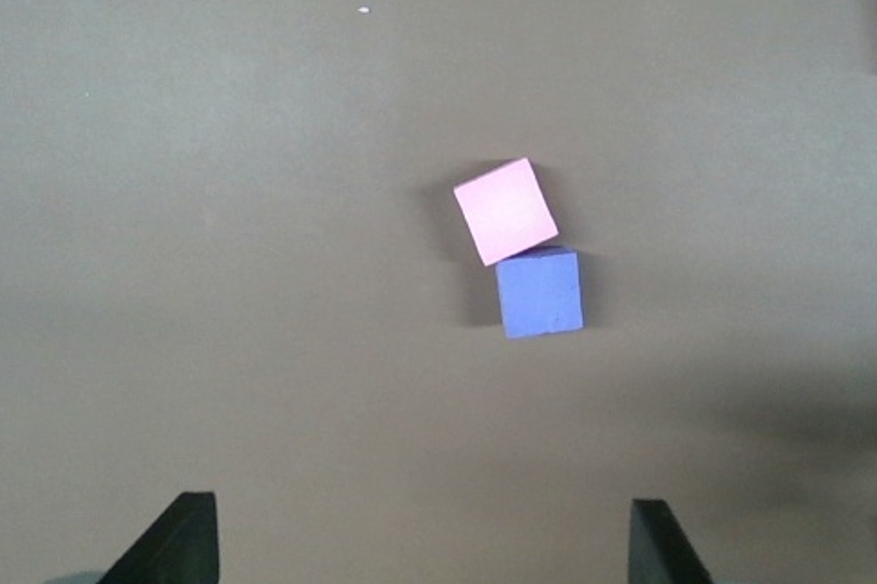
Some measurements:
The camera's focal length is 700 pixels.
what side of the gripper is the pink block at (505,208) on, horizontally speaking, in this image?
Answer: right
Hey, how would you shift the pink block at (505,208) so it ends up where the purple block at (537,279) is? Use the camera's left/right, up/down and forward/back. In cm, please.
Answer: 2.5 right, 5.2 down, 0.8 forward
